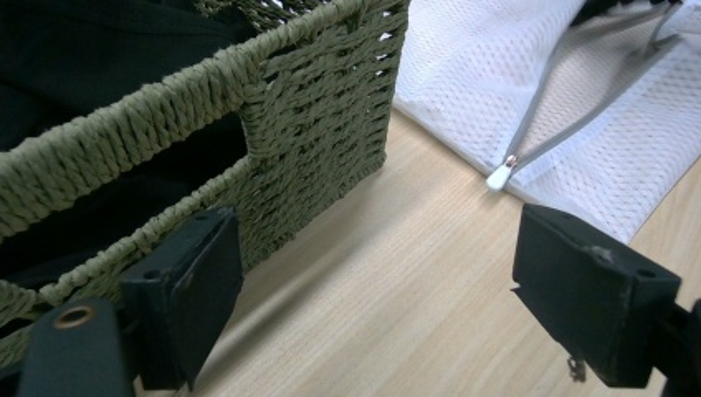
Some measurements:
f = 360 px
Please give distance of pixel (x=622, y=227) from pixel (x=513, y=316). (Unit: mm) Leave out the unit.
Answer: 101
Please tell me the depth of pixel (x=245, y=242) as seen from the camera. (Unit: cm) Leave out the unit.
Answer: 17.0
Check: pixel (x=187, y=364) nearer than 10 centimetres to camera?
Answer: yep
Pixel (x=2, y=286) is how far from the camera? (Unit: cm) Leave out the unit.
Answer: 9.5
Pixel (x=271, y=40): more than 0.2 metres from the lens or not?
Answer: nope
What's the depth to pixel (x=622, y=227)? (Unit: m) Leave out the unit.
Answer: 0.222
